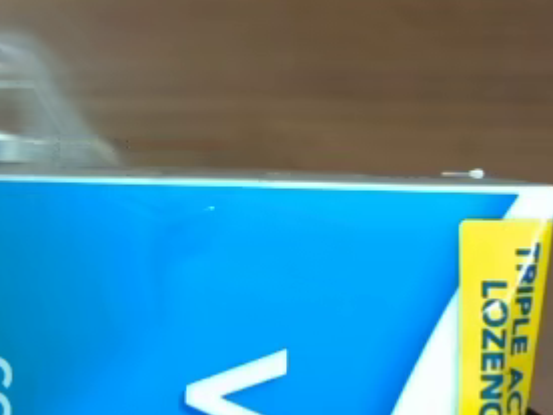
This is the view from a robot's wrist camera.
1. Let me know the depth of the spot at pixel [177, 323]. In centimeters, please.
That's 7.3 centimeters.
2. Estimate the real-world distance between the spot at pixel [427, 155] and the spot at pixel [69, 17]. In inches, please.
Straight line: 7.2 inches.
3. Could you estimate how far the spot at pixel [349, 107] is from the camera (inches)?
About 11.5 inches from the camera.
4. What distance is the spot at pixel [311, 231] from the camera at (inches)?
Somewhere near 2.9 inches.
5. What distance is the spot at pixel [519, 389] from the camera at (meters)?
It's about 0.077 meters away.
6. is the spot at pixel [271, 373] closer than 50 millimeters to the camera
No
